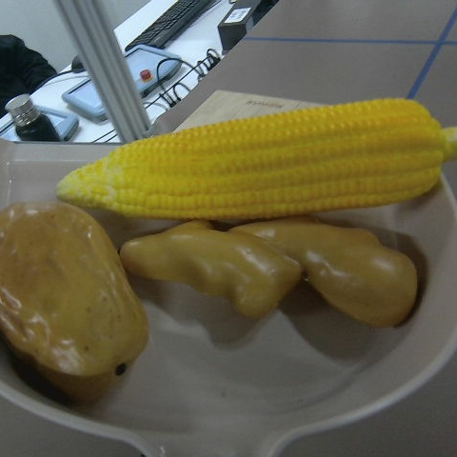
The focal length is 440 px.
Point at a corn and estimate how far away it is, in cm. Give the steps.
Position in the image: (372, 152)
Opposite edges: (264, 116), (275, 216)
Size in the image = sqrt((275 - 264)**2 + (216 - 116)**2) = 101 px
Real size ~ 4.4 cm
Depth = focal length * real size / size in the image = 440 * 4.4 / 101 = 19.2 cm
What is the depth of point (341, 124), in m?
0.185
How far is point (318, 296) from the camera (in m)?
0.207
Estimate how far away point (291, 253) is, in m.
0.191
